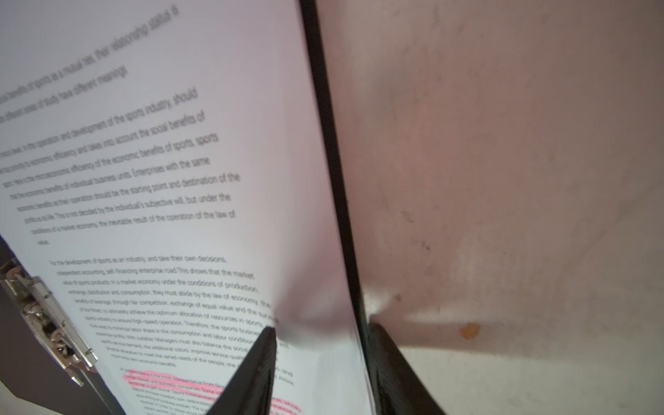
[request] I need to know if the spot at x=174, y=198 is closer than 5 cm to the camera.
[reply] Nope.
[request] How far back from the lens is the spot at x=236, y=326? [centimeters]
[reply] Approximately 11.1 cm.
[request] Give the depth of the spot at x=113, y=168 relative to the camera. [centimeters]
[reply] Approximately 9.4 cm.
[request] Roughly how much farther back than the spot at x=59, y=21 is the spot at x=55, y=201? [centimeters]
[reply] Approximately 3.7 cm.
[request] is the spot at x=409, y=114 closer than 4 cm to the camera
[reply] Nope.
